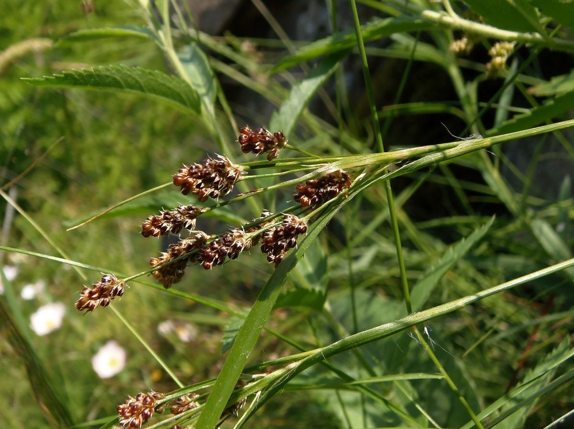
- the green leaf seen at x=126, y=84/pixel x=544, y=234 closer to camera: green leaf seen at x=126, y=84
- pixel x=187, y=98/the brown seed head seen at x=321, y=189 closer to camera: brown seed head seen at x=321, y=189
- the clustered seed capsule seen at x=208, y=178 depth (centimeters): 13.6
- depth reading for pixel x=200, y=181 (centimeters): 13.7
